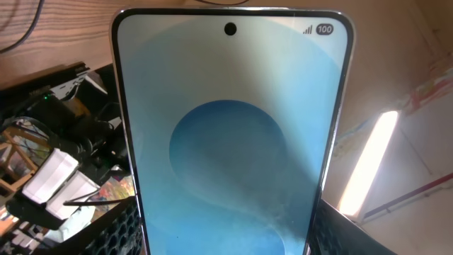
The vertical component of the phone at (231, 71)'s offset from the gripper axis, in the wrist image, is 5.7 centimetres up.
